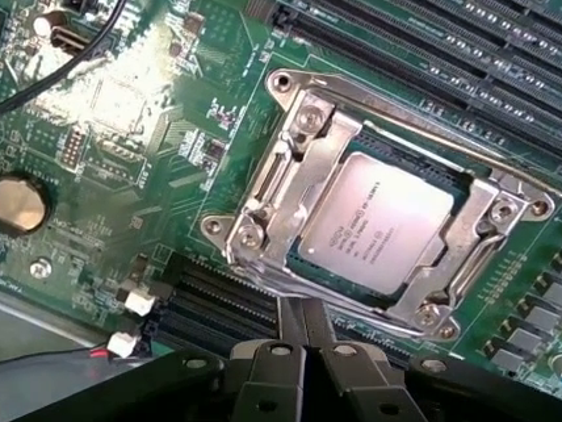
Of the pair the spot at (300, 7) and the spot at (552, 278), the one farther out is the spot at (552, 278).
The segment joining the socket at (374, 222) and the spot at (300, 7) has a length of 7 cm.
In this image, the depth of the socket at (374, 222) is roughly 17 cm.
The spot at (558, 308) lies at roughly 19 cm from the camera.
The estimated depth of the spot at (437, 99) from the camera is 16 cm.
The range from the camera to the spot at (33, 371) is 18 cm.
